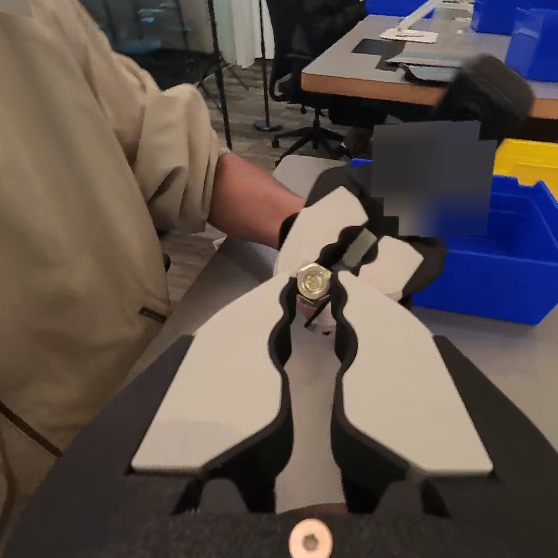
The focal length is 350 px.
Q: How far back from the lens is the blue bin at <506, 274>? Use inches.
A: Its depth is about 14.0 inches.
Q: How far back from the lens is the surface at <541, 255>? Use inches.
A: Its depth is about 16.9 inches.
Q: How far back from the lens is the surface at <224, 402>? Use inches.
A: Its depth is about 3.0 inches.
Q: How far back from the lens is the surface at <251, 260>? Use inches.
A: Its depth is about 20.5 inches.
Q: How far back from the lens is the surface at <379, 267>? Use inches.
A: Its depth is about 7.0 inches.
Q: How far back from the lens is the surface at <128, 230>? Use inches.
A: Its depth is about 16.3 inches.
